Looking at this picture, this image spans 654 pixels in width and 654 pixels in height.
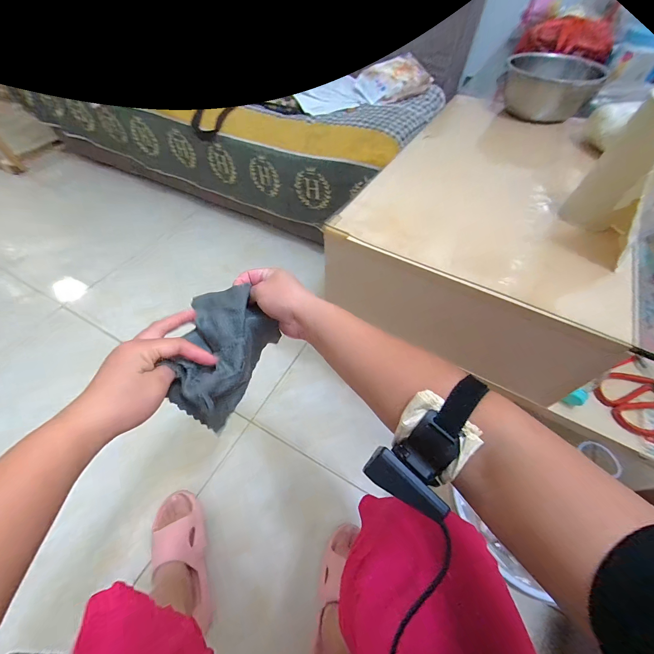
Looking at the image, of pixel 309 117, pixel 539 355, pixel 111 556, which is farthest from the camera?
pixel 309 117

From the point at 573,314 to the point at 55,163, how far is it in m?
2.365

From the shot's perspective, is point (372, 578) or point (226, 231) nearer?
point (372, 578)

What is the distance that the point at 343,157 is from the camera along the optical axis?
2.842ft

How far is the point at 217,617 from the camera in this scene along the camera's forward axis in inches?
23.60

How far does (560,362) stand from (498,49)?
5.293 ft

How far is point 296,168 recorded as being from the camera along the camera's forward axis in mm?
956

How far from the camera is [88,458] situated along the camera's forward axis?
0.222 metres

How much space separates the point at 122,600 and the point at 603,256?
0.779m

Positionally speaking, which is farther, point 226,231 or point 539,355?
point 226,231

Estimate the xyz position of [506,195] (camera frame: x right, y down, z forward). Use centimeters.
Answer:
(36.3, -26.5, 60.6)

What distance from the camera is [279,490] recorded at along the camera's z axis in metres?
0.724

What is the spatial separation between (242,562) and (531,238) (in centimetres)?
88.0

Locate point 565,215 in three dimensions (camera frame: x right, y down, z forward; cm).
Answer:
(44.1, -20.5, 55.3)

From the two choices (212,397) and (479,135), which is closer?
(212,397)

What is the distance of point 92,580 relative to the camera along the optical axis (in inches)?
22.60

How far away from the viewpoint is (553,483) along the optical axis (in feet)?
0.654

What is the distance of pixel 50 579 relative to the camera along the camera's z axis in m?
0.544

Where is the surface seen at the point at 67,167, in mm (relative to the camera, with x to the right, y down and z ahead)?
(-1383, -849, 1597)

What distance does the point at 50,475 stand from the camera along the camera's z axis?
7.78 inches

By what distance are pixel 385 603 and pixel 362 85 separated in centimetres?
142.9

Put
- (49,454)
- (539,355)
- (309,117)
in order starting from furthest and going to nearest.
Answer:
(309,117) → (539,355) → (49,454)

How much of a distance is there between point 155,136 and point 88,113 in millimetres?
363
